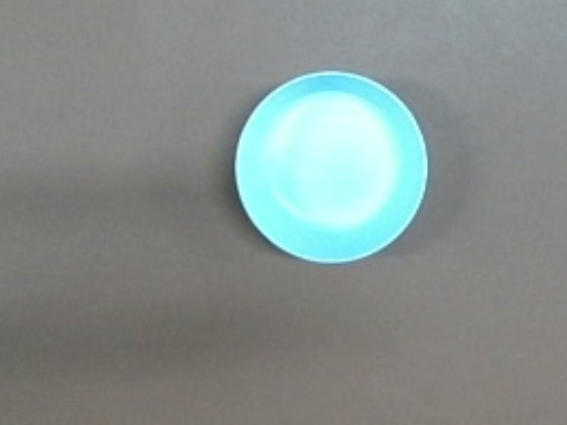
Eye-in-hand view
- Give me the range from the camera to pixel (492, 295). No need to be exact.
- 0.59 m
- Tell me how far into the scene pixel (302, 268) sits, measured from the camera. No need to be exact.
- 0.59 m
- How far into the scene is pixel (107, 311), counting from the camera? No need to be exact.
- 0.60 m
- From this vantage point, how far off is pixel (302, 403)? No need to be exact.
- 0.61 m
- what is distance of pixel (246, 233) to the camera
No need to be exact.
- 0.59 m
- I'd like the distance from the camera to pixel (38, 386). No need to be exact.
- 0.61 m
- Give me the depth of pixel (36, 127). No need to be exact.
- 0.59 m
